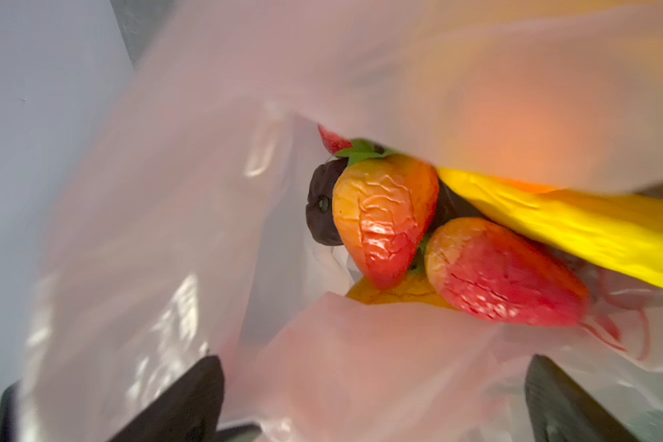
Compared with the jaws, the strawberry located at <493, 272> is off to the right.
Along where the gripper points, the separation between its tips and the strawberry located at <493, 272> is 5.0 centimeters.
